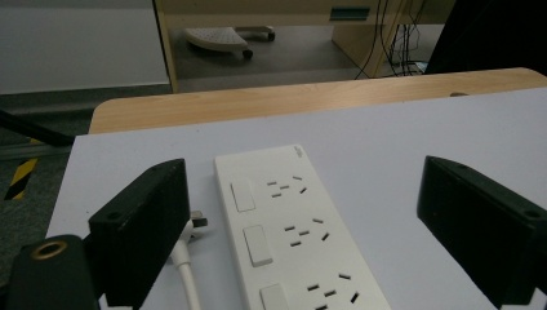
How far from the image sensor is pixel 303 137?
1.057ft

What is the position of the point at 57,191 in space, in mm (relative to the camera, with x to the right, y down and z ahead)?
(-789, 133, 1012)

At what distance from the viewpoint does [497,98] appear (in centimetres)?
43.0

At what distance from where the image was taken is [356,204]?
261 mm

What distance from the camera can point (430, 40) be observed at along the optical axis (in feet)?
5.685

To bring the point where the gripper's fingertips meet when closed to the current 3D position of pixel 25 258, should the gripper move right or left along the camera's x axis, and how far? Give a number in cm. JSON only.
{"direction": "left", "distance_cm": 5.9}

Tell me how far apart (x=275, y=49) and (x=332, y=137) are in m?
1.748

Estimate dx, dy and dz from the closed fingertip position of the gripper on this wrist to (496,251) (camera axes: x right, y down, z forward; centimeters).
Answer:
(4.6, 1.7, -4.4)

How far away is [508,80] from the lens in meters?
0.525

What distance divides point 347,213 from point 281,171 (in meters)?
0.071

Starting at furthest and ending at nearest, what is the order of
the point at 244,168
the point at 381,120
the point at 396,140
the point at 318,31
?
the point at 318,31 → the point at 381,120 → the point at 396,140 → the point at 244,168

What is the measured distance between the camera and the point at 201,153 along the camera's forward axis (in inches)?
11.41

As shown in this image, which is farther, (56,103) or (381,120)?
(56,103)

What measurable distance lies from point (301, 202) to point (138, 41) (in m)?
1.348

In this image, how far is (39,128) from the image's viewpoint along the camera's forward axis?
3.502ft

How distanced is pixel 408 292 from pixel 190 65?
1.711 meters

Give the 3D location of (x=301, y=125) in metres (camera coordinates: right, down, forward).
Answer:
(0.033, -0.035, 0.337)

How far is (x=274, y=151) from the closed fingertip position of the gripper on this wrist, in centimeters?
15.3

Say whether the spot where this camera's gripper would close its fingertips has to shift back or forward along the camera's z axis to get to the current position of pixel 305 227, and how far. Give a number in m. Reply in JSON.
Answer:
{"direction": "forward", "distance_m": 0.097}

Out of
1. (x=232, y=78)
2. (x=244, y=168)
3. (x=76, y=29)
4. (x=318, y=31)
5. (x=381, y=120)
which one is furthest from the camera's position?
(x=318, y=31)

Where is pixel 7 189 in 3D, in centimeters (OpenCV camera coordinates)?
(-96.3, 12.2, 100.4)

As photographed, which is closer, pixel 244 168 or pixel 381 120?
pixel 244 168

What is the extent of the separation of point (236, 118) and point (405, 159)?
0.212 metres

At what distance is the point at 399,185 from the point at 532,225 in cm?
23.4

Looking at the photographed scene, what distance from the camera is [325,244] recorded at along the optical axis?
0.201 meters

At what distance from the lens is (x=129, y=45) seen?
127.6 cm

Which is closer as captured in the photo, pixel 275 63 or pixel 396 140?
pixel 396 140
